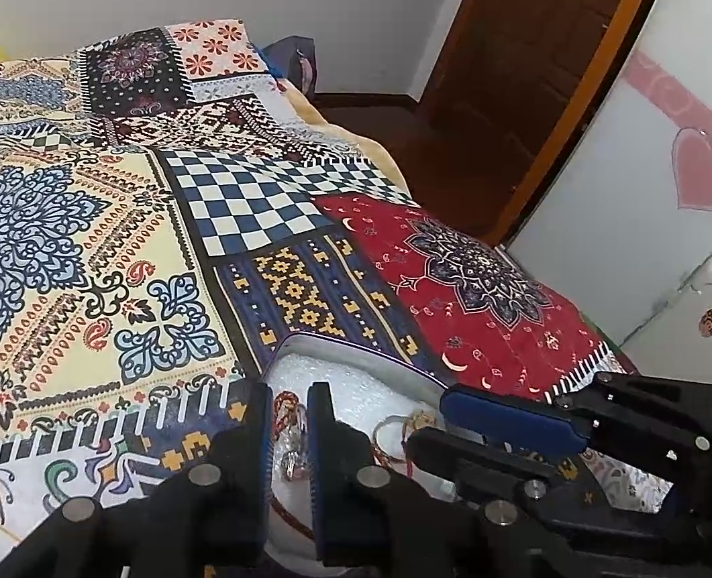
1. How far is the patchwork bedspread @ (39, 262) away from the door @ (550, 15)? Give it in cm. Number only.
189.0
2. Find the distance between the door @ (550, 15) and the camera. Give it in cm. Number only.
130.6
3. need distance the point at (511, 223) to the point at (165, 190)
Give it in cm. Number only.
112.2
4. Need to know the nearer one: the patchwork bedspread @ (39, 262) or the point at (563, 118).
patchwork bedspread @ (39, 262)
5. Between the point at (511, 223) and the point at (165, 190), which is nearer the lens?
point at (165, 190)
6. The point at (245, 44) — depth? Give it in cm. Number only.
55.5
